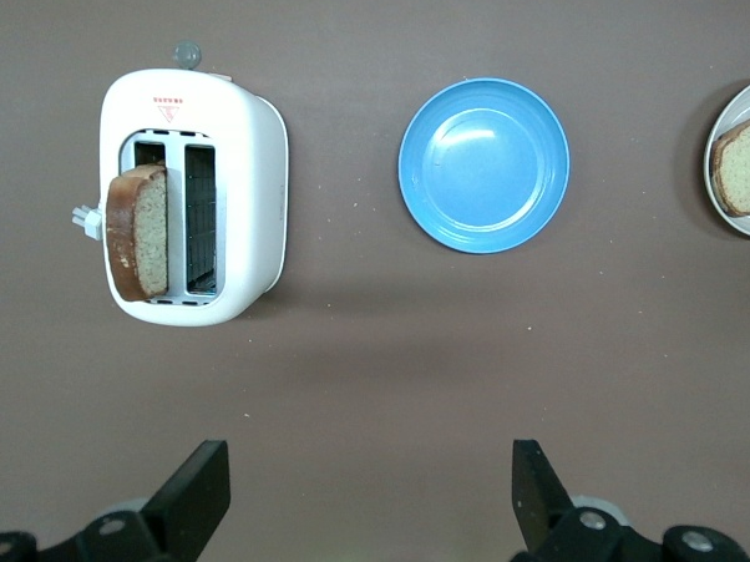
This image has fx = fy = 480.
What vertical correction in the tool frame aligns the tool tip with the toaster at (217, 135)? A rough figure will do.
15cm up
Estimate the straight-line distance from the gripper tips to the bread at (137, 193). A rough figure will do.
29cm
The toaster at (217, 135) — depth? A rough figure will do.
40cm
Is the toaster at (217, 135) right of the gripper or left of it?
left
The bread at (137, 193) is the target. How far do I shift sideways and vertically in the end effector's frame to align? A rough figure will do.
19cm left / 10cm up
